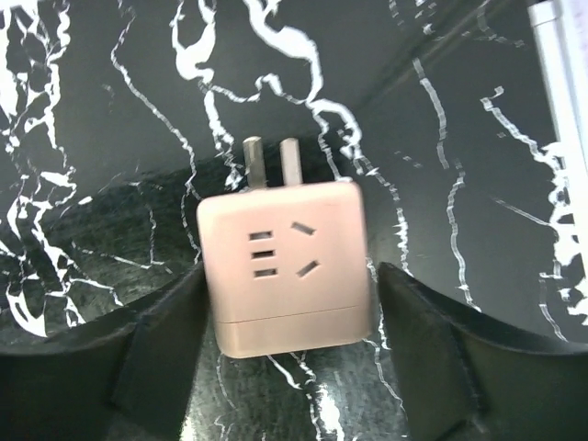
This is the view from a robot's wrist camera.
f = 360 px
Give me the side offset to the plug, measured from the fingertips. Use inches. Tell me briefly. 0.1in left to line up with the plug.
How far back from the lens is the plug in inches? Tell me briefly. Looks like 4.8in.
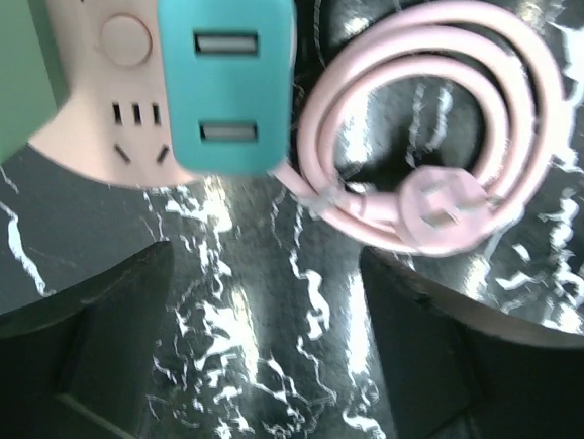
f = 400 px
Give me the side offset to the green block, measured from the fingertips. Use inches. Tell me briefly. 2.1in left to line up with the green block.
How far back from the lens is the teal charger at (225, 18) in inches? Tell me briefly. Looks like 2.8in.
